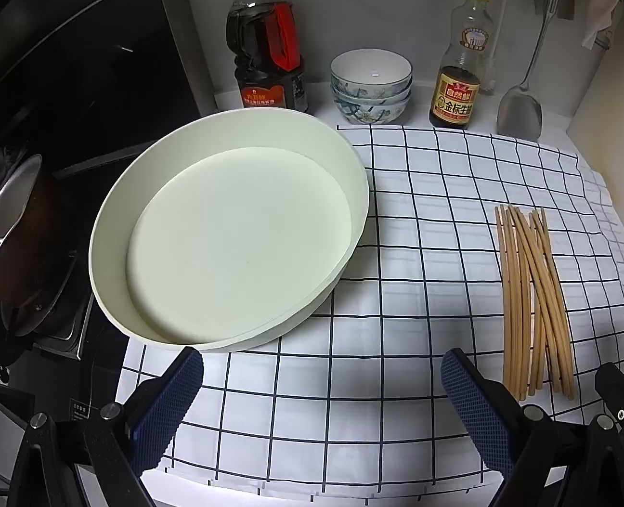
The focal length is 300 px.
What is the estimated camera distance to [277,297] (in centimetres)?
26.3

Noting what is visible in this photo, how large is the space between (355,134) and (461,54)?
200mm

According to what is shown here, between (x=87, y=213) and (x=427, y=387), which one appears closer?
(x=427, y=387)

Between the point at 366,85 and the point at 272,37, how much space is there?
137 millimetres

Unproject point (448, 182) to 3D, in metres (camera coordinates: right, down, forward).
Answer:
(0.177, -0.094, 0.350)

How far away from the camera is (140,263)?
0.967 feet

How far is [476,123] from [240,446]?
56.4cm

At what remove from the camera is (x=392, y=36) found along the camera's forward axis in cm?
35.9

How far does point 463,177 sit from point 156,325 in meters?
0.408

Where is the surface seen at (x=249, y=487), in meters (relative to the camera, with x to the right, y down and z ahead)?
(-0.056, 0.200, 0.192)

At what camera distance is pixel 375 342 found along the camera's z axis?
0.841ft

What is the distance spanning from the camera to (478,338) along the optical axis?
24.9cm

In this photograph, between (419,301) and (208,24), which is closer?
(419,301)

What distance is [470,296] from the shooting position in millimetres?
272

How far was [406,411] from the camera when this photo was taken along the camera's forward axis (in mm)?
220

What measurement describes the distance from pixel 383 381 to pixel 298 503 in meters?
0.136

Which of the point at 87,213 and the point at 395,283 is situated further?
the point at 87,213

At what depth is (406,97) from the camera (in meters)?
0.363

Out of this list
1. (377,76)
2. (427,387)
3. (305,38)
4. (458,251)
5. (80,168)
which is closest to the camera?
(427,387)

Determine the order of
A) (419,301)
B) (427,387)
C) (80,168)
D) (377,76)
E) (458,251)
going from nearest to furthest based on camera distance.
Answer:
(427,387)
(419,301)
(458,251)
(377,76)
(80,168)

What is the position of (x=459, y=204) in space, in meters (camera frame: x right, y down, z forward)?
(0.182, -0.062, 0.331)

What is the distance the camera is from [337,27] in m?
0.355

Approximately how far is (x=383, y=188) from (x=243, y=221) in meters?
0.171
